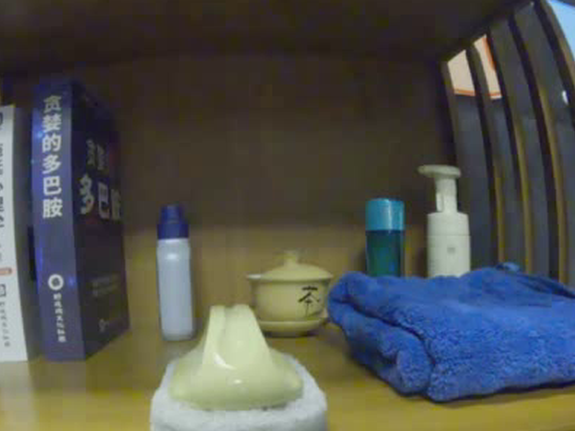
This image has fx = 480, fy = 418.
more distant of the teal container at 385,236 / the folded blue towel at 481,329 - the teal container
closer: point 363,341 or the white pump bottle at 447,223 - point 363,341
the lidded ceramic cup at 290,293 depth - 41.0 centimetres
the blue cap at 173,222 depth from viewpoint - 43.0 centimetres
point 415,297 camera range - 28.3 centimetres
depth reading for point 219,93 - 54.4 centimetres
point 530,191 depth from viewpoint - 40.1 centimetres
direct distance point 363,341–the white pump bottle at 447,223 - 22.9 centimetres
